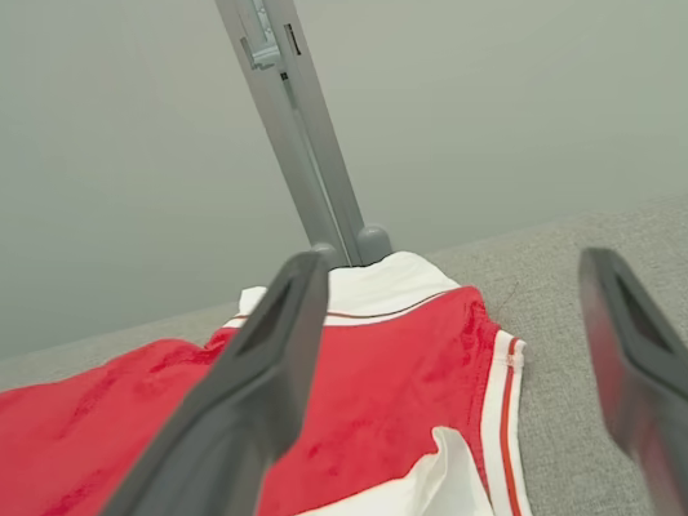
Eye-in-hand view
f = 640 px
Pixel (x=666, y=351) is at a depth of 3.2 inches.
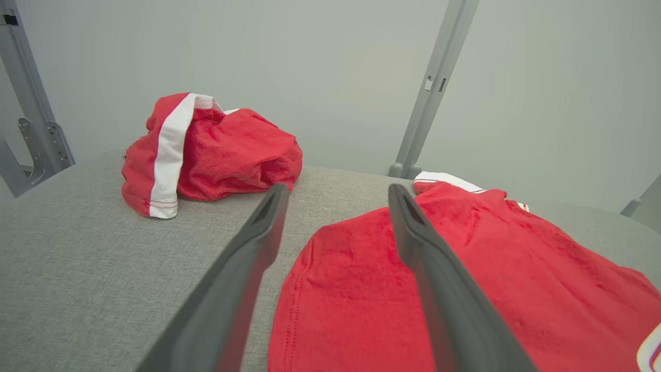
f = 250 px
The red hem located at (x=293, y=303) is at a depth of 8.0 inches.
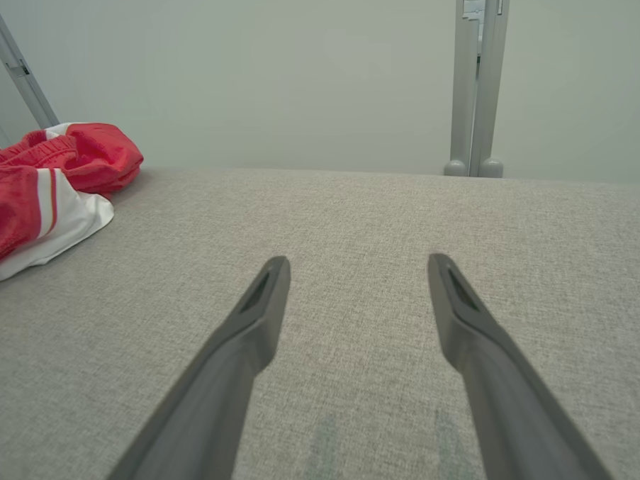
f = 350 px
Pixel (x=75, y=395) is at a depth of 7.1 inches.
